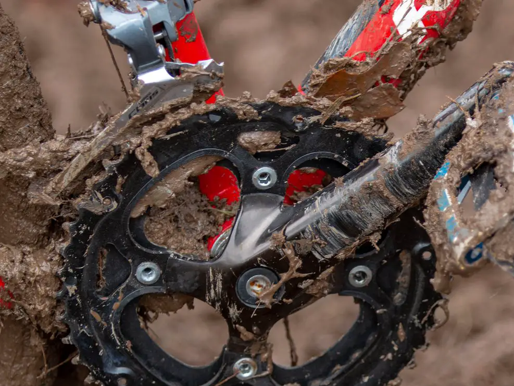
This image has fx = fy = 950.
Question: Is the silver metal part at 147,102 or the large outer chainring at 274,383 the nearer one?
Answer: silver metal part

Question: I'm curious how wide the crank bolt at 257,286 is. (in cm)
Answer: 2.3

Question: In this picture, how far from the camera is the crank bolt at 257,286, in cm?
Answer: 49.0

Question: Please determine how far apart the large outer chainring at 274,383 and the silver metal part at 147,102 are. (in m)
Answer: 0.174

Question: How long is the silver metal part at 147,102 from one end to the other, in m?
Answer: 0.102

